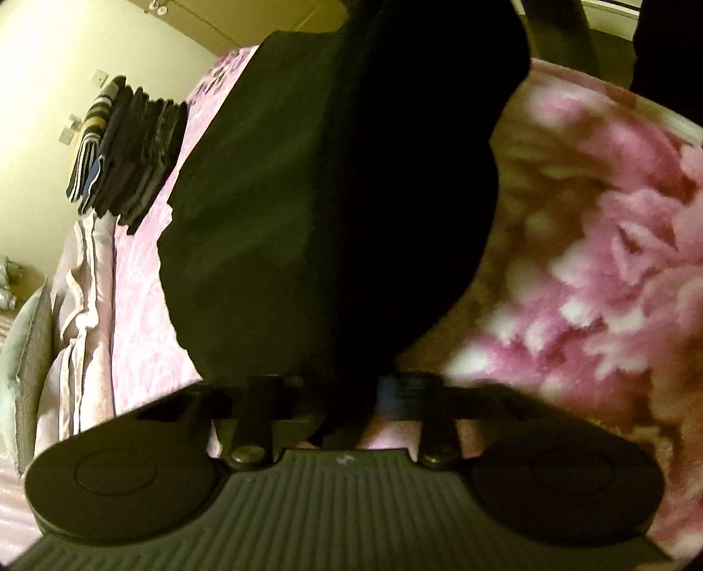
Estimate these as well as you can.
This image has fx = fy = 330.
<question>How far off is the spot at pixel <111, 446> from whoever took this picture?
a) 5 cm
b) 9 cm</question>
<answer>a) 5 cm</answer>
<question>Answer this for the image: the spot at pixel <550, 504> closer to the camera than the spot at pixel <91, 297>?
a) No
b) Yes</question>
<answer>b) Yes</answer>
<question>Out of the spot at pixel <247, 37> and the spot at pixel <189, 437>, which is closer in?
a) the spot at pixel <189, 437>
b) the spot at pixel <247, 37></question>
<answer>a) the spot at pixel <189, 437></answer>
